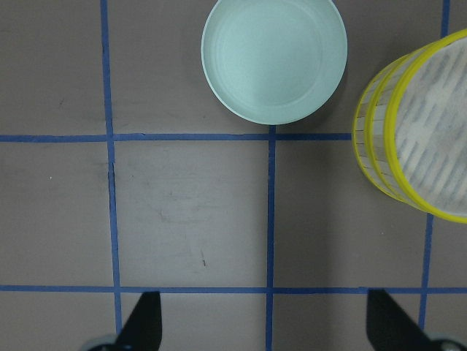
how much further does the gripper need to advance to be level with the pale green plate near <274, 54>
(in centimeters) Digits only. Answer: 34.1
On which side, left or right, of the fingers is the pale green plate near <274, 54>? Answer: right
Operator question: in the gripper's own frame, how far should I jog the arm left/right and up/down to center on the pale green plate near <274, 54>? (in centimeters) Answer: right: 4.3 and up: 19.6
